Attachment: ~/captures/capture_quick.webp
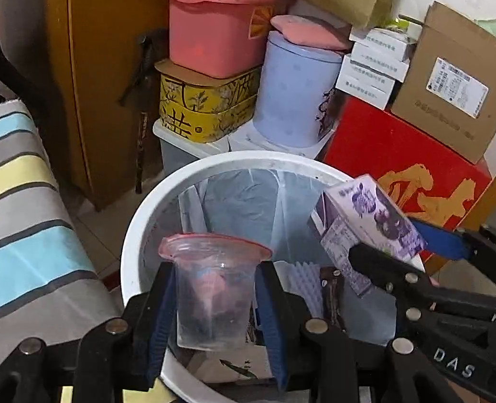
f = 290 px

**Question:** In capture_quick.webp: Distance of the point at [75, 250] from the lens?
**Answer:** About 176 mm from the camera.

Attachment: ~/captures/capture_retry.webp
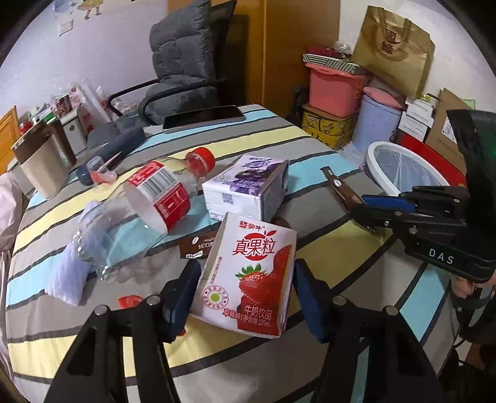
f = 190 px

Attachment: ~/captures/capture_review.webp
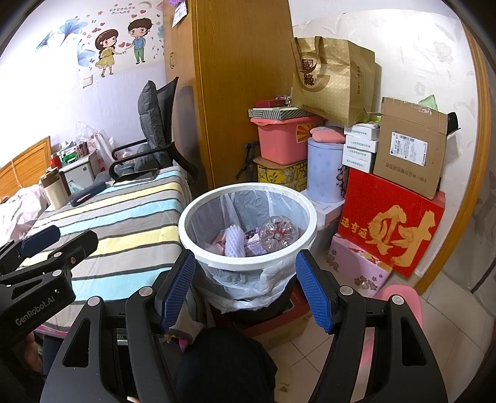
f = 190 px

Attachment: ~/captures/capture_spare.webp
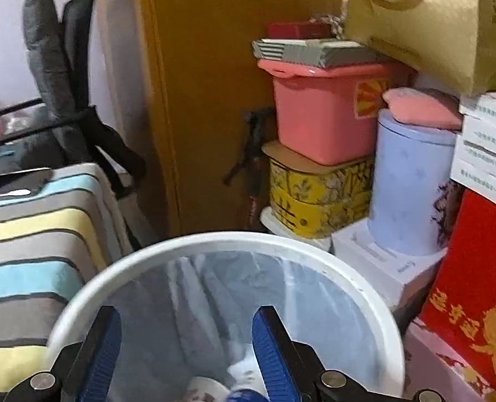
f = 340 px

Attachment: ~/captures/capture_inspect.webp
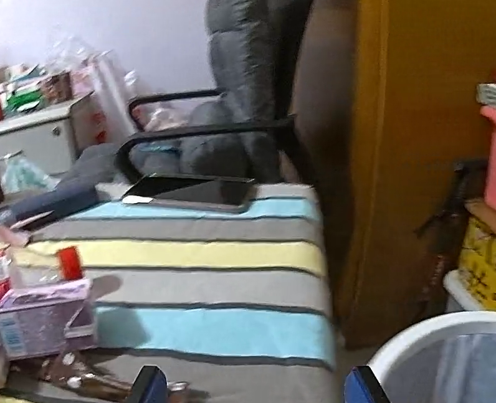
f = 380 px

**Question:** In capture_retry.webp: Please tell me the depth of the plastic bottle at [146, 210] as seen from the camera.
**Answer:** Roughly 123 mm.

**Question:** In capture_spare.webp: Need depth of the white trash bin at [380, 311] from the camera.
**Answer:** The camera is 217 mm from the white trash bin at [380, 311].

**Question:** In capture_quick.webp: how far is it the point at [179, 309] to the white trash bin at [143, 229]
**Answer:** roughly 90 mm

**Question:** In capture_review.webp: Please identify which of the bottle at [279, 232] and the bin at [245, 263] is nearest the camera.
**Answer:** Should be the bin.

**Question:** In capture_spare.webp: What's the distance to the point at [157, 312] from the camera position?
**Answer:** It's about 289 mm away.

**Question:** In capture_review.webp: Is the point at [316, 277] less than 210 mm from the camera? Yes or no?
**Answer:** yes

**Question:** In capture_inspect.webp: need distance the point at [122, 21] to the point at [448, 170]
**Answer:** Best guess: 1119 mm.

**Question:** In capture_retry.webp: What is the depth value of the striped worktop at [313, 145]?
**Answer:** Approximately 268 mm.

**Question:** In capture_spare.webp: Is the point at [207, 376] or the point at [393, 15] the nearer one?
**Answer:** Closer: the point at [207, 376]

